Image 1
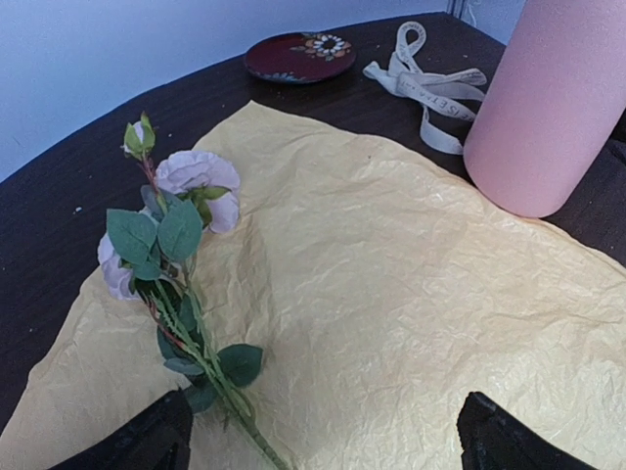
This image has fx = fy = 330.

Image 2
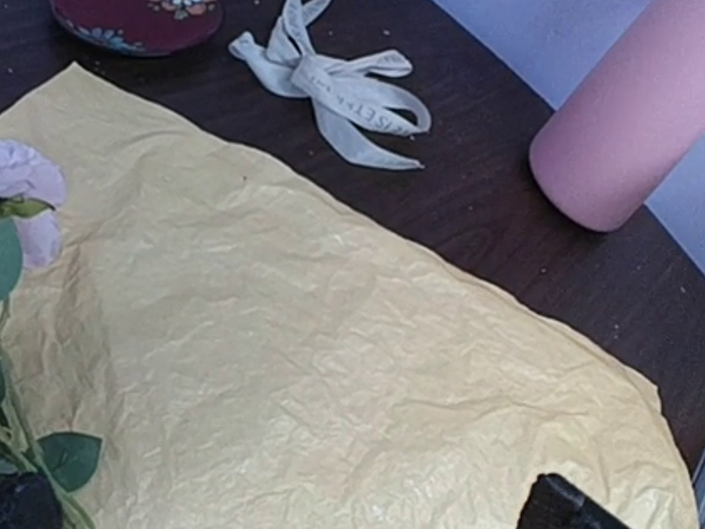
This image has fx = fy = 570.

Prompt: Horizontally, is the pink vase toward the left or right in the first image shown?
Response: right

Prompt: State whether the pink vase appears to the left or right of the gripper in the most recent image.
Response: right

